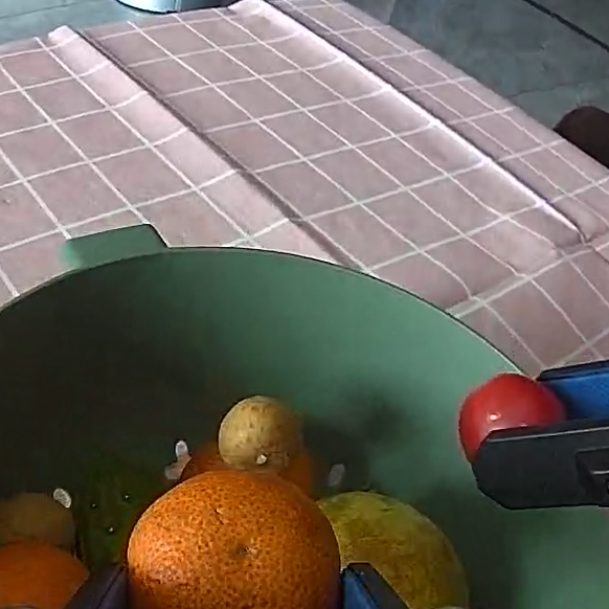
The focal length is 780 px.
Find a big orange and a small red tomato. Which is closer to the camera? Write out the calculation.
Big orange: pixel (235, 554), depth ~ 13.5 cm
Small red tomato: pixel (509, 402), depth ~ 16.6 cm
Comparison: 13.5 < 16.6
Answer: big orange
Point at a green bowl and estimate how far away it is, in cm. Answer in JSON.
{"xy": [131, 355], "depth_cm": 24.7}
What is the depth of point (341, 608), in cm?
14.1
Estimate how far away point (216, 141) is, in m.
0.428
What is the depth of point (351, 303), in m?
0.247
